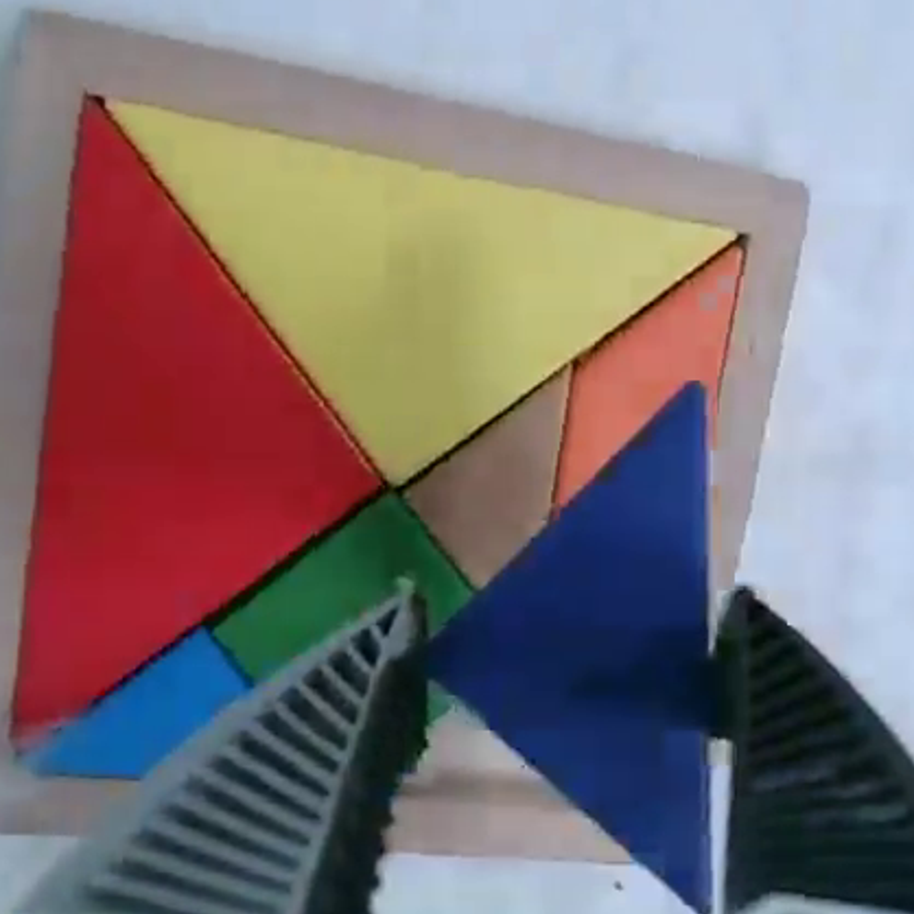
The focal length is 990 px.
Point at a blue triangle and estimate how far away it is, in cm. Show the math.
Pixel: (580, 652)
Edge pixels: (429, 648), (707, 648)
Apparent span = 707 − 429 = 278 px
Physical span ≈ 3.3 cm
Distance = focal length × physical span ÷ apparent span = 990 × 3.3 ÷ 278 = 11.8 cm
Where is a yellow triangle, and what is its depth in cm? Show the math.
Pixel: (429, 291)
Edge pixels: (363, 444), (422, 168)
Apparent span = √((422 − 363)² + (444 − 168)²) = 282 px
Physical span ≈ 4.3 cm
Distance = focal length × physical span ÷ apparent span = 990 × 4.3 ÷ 282 = 15.1 cm
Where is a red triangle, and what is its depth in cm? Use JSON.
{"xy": [195, 462], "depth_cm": 14.9}
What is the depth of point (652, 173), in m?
0.162
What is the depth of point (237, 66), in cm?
14.8
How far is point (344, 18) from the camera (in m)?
0.155
